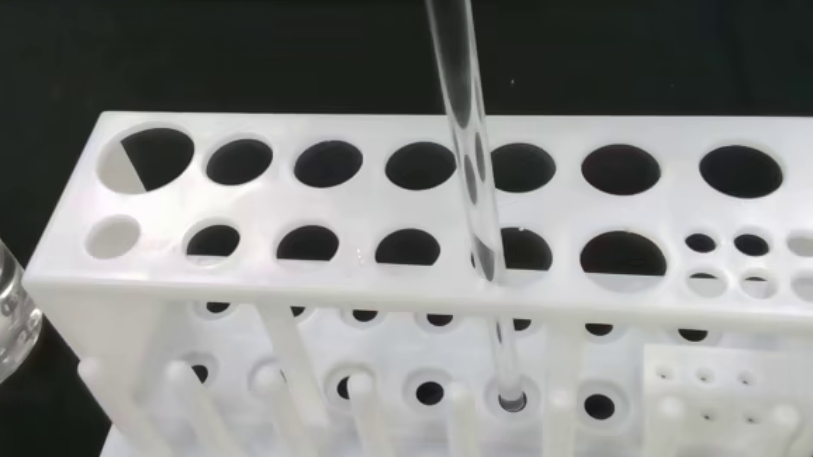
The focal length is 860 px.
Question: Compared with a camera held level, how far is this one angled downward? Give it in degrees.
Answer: 51

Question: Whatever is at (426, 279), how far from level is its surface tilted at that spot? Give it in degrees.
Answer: 1

